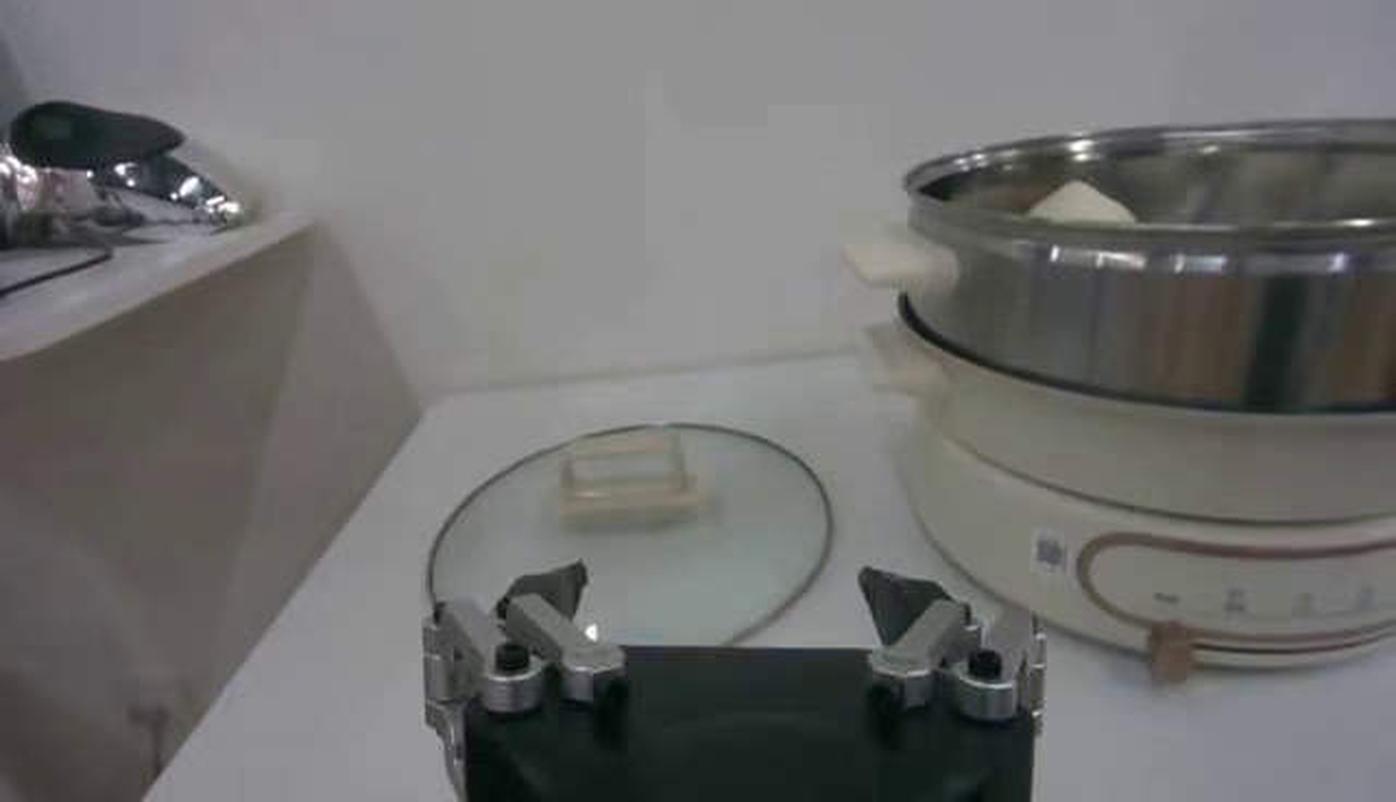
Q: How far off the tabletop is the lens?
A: 30.2 cm
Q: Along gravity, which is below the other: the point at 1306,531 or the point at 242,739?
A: The point at 242,739
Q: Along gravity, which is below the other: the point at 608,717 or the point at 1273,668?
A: The point at 1273,668
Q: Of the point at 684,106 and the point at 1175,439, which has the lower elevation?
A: The point at 1175,439
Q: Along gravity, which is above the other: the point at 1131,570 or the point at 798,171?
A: The point at 798,171
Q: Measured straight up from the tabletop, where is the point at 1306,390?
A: 16.0 cm
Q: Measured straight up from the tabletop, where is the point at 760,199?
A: 16.1 cm
